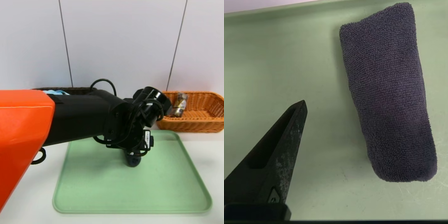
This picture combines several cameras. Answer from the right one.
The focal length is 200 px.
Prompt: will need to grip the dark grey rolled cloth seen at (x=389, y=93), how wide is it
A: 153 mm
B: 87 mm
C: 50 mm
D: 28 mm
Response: C

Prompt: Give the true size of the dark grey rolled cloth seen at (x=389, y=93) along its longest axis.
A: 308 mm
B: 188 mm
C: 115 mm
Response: C

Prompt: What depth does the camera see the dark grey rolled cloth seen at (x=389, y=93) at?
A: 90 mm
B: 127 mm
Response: B

